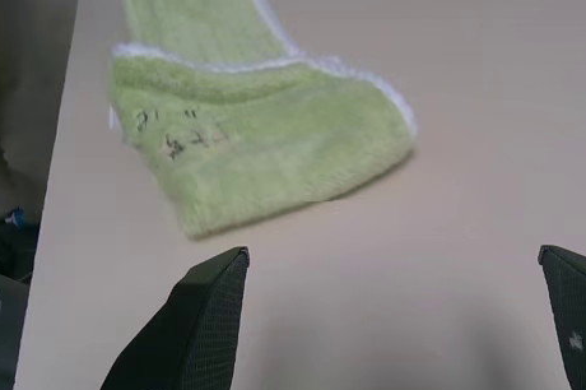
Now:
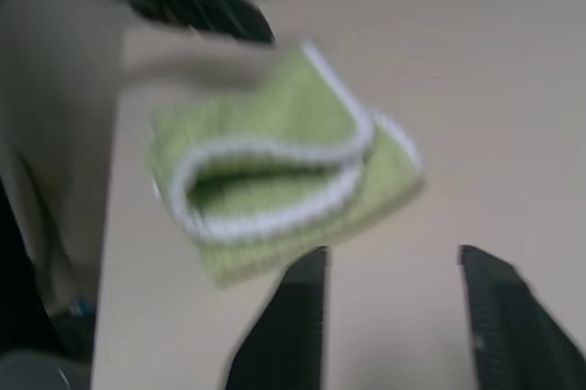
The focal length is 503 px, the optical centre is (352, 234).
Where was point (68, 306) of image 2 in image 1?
[2, 216]
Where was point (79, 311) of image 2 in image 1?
[15, 222]
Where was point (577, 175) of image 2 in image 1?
[572, 168]
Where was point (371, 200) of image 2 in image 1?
[363, 164]
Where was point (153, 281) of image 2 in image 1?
[119, 219]
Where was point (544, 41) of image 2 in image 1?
[552, 19]
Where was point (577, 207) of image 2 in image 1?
[569, 201]
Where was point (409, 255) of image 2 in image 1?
[396, 228]
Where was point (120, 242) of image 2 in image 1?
[83, 171]
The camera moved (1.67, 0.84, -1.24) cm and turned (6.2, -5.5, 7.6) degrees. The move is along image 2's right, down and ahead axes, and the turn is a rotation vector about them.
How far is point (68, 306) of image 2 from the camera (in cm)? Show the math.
Match in image 1: (2, 216)
Lens distortion: small
With the camera's turn undone = (2, 216) rotated by (-6.2, 5.5, -7.6) degrees = (71, 311)
Disparity in y = 311 - 306 = 5 px, too small to triangulate
Depth by eye ≈ 122.3 cm
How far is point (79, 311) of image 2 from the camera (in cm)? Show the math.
Match in image 1: (15, 222)
Lens distortion: small
With the camera's turn undone = (15, 222) rotated by (-6.2, 5.5, -7.6) degrees = (83, 315)
Disparity in x = 83 - 79 = 4 px, too small to triangulate
Depth by eye ≈ 119.1 cm
